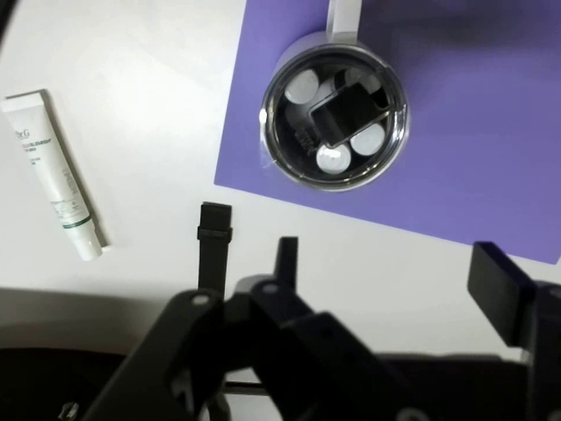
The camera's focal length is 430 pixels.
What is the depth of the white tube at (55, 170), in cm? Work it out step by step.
True size ≈ 14.3 cm
Endpoints: (18, 96), (98, 256)
Size in the image = √((98 - 18)² + (256 - 96)²) = 179 px
Depth = focal length · true size / size in the image = 430 · 14.3 / 179 = 34.4 cm
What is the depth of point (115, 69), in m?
0.324
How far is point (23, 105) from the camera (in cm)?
32.8
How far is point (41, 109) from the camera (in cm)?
33.0
